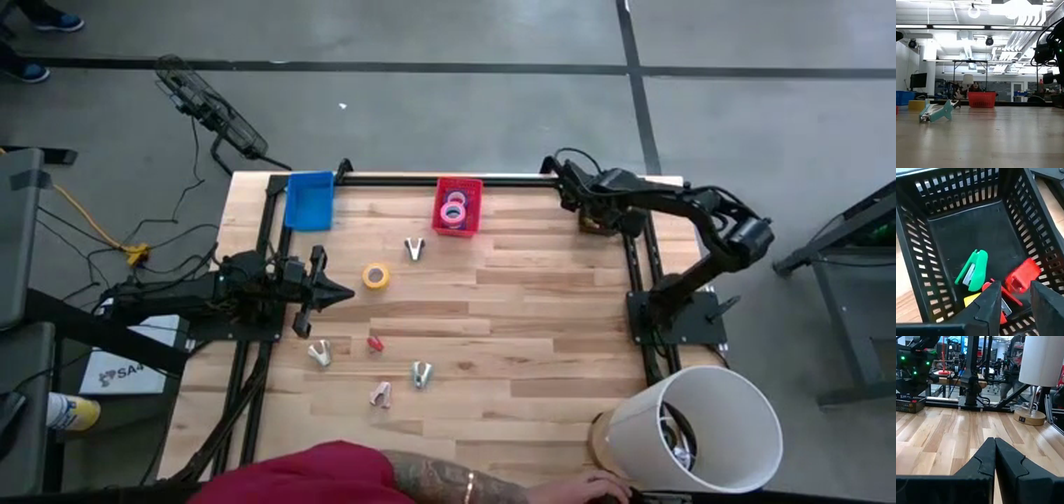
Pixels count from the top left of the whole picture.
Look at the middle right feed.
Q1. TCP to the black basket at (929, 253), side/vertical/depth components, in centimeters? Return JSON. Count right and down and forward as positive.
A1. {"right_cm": -7.4, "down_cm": -1.0, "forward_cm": 4.0}

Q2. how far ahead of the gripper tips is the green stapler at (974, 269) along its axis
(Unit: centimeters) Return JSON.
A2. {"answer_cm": 4.2}

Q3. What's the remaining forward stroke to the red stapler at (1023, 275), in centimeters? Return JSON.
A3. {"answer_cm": 3.8}

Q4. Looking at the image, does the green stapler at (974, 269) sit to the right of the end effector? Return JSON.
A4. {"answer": false}

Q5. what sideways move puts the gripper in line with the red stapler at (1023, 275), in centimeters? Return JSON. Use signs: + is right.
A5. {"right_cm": 0.9}

